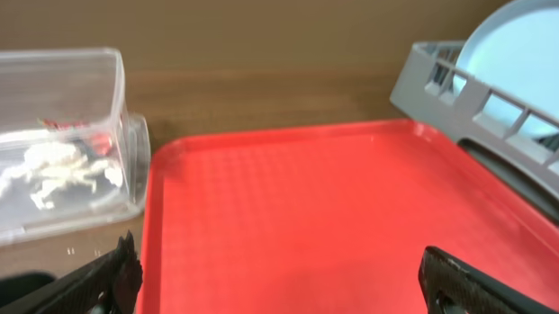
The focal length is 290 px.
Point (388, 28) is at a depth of 651 mm.
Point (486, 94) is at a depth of 380 mm.
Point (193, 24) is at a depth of 531 mm.
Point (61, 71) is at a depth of 341 mm.
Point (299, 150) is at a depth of 396 mm.
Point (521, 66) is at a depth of 406 mm.
